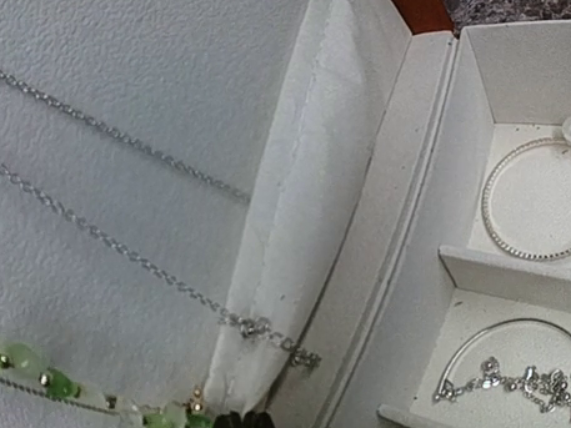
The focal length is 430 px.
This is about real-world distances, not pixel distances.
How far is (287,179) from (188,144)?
0.033 metres

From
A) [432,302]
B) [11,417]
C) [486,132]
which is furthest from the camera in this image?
[486,132]

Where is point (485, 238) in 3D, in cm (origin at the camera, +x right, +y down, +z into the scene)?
(8.4, 1.1, 16.7)

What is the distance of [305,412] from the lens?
11.0cm

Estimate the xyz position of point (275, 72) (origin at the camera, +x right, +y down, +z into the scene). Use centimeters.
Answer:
(-0.2, -4.0, 11.8)

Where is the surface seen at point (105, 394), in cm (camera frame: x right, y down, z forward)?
(-4.4, 4.6, 9.4)

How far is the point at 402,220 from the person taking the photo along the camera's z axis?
12.8cm

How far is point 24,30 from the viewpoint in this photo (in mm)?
68

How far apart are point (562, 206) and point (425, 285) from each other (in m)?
0.074

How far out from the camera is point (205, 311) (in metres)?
0.111

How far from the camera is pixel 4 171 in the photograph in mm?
71

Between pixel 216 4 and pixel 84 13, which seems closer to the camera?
pixel 84 13

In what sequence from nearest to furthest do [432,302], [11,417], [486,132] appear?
[11,417], [432,302], [486,132]

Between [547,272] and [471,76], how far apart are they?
0.276 ft

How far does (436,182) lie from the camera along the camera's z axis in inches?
5.42

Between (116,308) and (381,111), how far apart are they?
108mm

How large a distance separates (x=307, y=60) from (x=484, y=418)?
0.135m

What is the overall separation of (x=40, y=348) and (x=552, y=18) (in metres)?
0.281

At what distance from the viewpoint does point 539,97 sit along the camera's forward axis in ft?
0.522

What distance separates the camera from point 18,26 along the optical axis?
0.067 metres

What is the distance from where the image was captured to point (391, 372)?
0.129 meters

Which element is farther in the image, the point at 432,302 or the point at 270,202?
the point at 432,302
